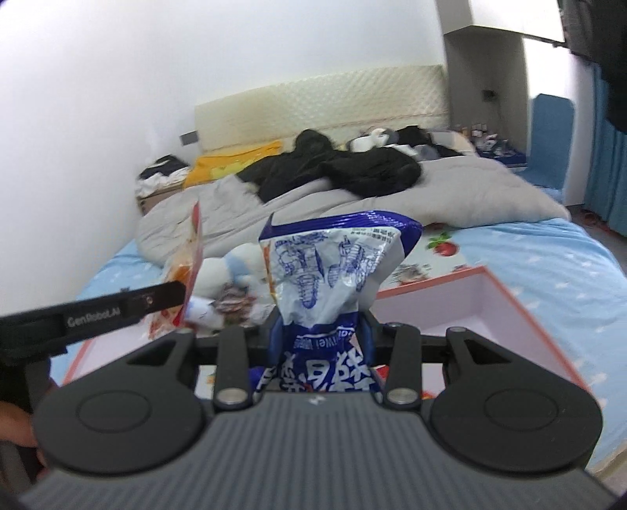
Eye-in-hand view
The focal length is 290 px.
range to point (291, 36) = 167.4 cm.
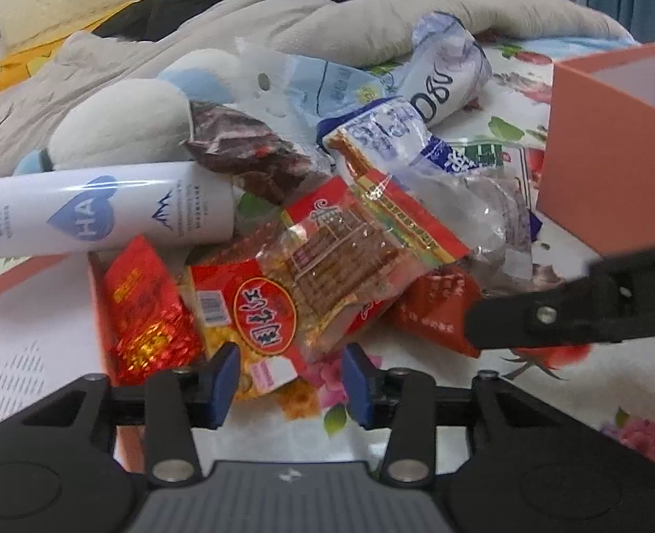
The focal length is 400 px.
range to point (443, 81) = 34.2 cm.
